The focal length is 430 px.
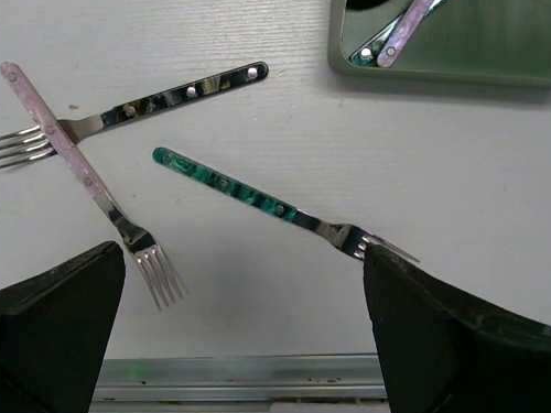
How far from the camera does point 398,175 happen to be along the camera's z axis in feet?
1.10

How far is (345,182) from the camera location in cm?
33.5

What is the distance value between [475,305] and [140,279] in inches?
11.64

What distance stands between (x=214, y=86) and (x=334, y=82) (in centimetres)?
8.8

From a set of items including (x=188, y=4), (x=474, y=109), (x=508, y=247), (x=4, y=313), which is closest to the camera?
(x=4, y=313)

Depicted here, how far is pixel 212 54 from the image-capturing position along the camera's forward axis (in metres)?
0.31

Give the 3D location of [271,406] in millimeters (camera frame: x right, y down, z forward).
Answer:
(-3, 171, 368)

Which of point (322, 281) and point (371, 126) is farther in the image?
point (322, 281)

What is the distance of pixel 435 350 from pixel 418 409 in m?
0.02

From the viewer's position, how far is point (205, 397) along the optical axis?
379 mm

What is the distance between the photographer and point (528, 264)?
35.3 cm

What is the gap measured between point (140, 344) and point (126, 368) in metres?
0.03

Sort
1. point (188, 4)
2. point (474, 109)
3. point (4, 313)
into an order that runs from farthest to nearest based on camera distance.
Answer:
1. point (474, 109)
2. point (188, 4)
3. point (4, 313)

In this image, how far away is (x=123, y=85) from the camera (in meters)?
0.32

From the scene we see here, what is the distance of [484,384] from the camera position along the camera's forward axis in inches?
2.80

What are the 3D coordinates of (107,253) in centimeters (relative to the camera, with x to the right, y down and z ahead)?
(-5.2, 1.5, 13.1)

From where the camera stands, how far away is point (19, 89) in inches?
12.12

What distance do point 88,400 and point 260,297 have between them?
0.23 meters

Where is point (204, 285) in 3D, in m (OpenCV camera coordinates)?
(-0.057, 0.064, 0.347)

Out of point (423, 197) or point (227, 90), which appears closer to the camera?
point (227, 90)

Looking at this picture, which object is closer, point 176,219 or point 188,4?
point 188,4

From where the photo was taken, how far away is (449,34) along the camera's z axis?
31.6 cm

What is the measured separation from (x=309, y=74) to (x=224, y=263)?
0.522 ft
